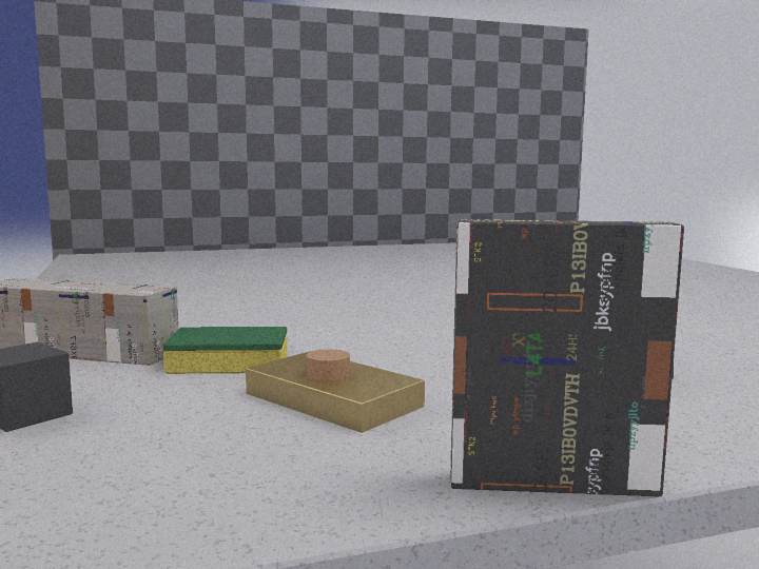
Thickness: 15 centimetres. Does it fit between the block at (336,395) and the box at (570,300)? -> Nope.
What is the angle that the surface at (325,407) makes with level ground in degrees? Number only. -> 90
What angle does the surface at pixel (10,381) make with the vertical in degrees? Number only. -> 0
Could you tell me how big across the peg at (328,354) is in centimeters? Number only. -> 3
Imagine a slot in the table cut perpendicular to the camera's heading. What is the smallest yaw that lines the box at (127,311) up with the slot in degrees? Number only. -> 14
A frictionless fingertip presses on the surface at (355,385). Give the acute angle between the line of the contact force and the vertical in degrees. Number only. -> 0
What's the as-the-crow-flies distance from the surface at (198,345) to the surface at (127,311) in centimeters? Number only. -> 8
